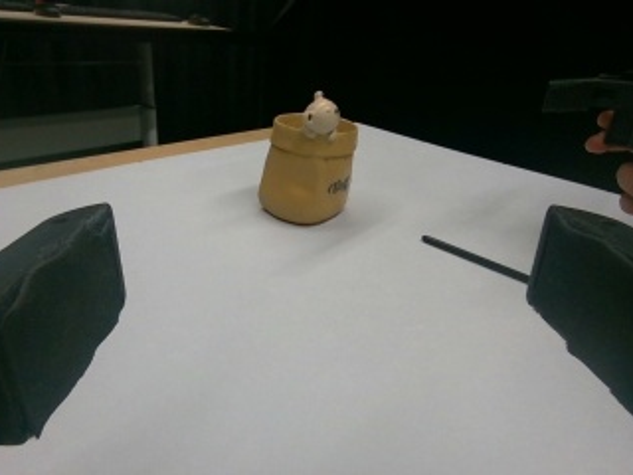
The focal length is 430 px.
<question>Tell me if the spot at column 14, row 287 is farther away than the spot at column 91, row 121.</question>
<answer>no</answer>
<question>Work out how far the spot at column 345, row 452 is from the camera's viewpoint.</question>
<answer>17.8cm</answer>
<question>Could you tell me how far apart the spot at column 91, row 121 and the spot at column 66, row 99 really are?</question>
<answer>13.6cm</answer>
<question>How much larger is the depth of the spot at column 374, row 92 than that of the spot at column 378, row 357?</question>
<answer>83.4cm</answer>
<question>For this image, is the spot at column 103, row 361 less than 40cm away from the camera?</question>
<answer>yes</answer>
<question>Estimate the distance between the camera and the spot at column 66, row 99.</question>
<answer>165.0cm</answer>
